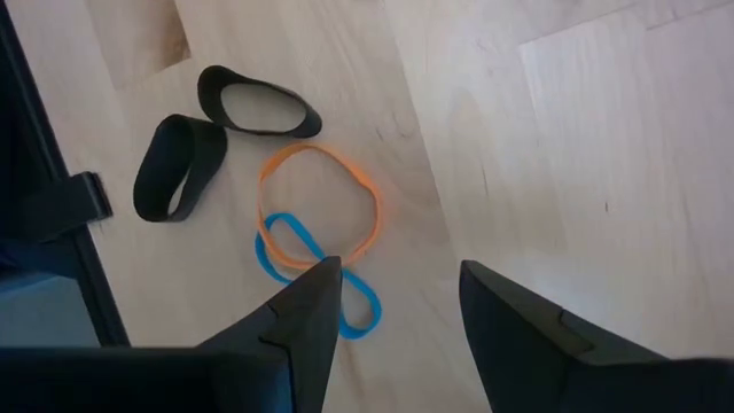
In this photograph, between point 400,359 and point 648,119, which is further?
point 400,359

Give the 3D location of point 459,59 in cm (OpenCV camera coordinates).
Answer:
(3.8, -6.3, 15.6)

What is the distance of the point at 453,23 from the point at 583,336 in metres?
0.135

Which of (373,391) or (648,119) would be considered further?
(373,391)

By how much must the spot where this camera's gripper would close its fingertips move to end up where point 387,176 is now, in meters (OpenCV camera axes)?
(-0.003, -0.033, 0.059)

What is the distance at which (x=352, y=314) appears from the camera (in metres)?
0.180

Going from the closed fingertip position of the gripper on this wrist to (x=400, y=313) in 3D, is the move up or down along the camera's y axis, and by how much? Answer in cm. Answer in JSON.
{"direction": "down", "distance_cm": 3.1}

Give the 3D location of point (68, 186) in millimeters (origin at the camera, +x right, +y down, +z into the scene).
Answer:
(-157, -11, 191)

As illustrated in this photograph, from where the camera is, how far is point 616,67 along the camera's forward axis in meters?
0.147

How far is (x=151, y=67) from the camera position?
0.180m

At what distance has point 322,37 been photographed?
165 millimetres

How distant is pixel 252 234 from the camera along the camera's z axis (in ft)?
0.601

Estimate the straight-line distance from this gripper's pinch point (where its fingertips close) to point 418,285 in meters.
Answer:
0.066

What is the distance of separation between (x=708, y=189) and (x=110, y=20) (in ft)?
0.913

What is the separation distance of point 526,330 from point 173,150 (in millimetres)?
162

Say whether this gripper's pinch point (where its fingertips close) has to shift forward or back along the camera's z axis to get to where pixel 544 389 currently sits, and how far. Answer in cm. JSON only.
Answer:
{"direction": "back", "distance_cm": 4.5}

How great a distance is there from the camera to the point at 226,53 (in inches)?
6.82

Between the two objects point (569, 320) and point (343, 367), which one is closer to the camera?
point (569, 320)

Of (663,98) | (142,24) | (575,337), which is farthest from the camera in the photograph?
(142,24)

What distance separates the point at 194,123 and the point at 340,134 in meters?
0.064

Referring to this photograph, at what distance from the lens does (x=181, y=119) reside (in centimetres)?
16.3

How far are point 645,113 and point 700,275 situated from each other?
0.233 feet

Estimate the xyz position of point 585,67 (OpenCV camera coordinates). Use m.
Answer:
(0.087, -0.057, 0.149)

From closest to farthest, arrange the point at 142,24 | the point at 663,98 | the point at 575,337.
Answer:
1. the point at 575,337
2. the point at 663,98
3. the point at 142,24

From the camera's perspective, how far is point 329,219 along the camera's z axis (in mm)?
175

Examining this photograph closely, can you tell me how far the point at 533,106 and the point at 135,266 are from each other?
212 mm

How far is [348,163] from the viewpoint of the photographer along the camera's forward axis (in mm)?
169
